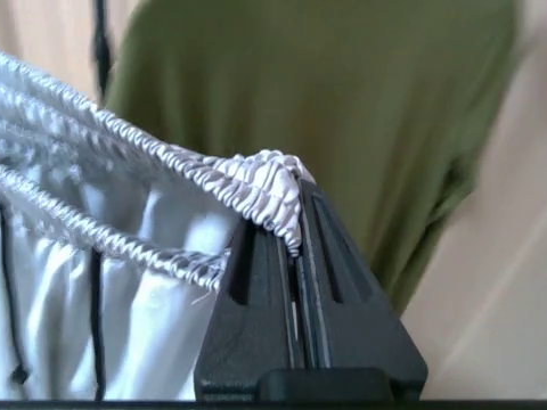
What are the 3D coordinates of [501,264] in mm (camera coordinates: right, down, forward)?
(339, 89, 557)

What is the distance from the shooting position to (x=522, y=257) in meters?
0.54

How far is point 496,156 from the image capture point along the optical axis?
1.637 feet

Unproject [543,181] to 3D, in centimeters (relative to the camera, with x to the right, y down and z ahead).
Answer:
(34.6, -3.0, 48.2)

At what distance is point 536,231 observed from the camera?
0.51 meters

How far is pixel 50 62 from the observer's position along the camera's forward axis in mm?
830

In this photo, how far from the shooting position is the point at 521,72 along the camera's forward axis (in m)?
0.45

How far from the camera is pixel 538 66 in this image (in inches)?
17.21

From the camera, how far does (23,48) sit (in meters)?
0.86

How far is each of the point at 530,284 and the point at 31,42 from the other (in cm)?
110.7

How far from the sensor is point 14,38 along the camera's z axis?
865 mm

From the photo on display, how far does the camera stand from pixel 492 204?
52.6 cm

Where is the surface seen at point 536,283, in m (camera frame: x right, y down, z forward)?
(0.378, 0.112, 0.540)
